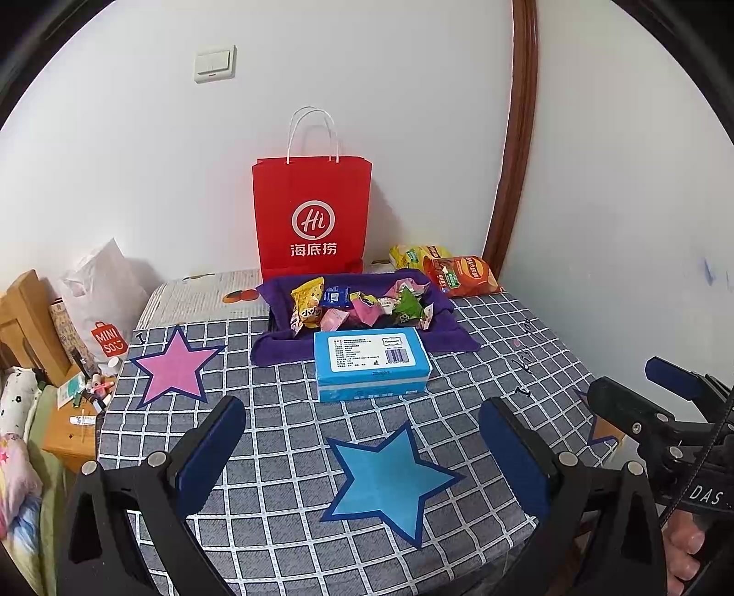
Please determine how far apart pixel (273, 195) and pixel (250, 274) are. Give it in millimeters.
Close to 239mm.
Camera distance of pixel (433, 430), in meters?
I'd estimate 0.352m.
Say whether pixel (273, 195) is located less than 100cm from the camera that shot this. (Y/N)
Y
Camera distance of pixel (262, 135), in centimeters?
Roughly 48.4cm.
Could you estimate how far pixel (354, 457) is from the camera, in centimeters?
Looks like 31.4cm.
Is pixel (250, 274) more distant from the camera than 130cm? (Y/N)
N
